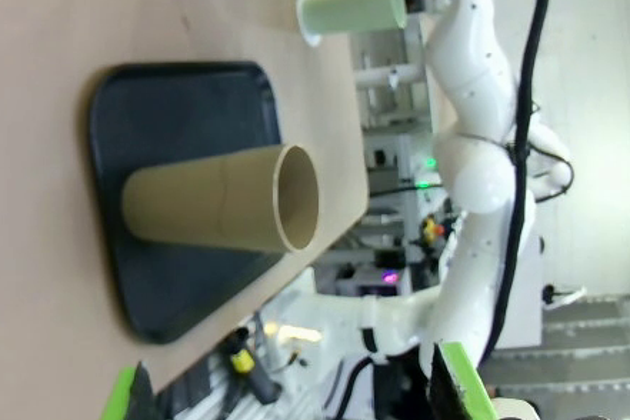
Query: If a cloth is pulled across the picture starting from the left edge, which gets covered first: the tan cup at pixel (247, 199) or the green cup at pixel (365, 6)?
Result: The tan cup.
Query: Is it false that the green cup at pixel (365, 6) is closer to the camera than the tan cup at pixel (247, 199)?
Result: Yes.
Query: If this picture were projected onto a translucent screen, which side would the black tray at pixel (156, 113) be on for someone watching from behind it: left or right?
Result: Right.
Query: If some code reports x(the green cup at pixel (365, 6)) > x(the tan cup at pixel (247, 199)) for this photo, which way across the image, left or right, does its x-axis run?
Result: Right.
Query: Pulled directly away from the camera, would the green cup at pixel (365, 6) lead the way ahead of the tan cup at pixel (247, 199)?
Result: Yes.
